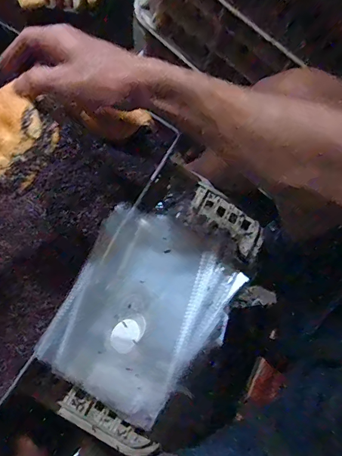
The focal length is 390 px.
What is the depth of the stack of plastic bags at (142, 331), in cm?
49.1
